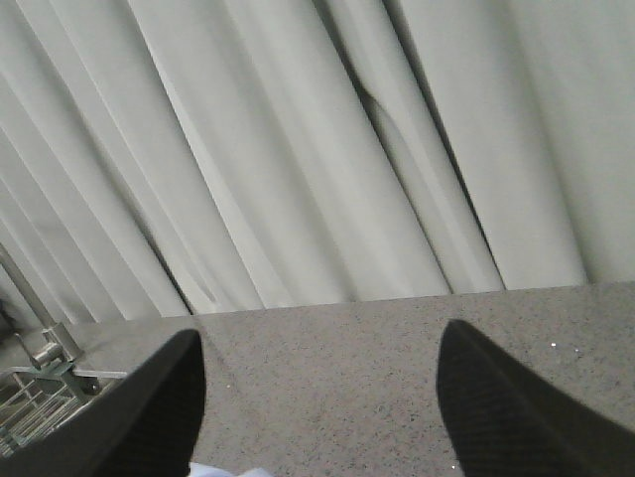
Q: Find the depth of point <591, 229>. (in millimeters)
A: 555mm
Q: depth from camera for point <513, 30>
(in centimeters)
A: 50.2cm
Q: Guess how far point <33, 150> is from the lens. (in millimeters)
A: 1039mm
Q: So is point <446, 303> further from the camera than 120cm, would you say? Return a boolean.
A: false
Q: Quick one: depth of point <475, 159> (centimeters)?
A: 55.9cm
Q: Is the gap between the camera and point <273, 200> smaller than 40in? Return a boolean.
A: true
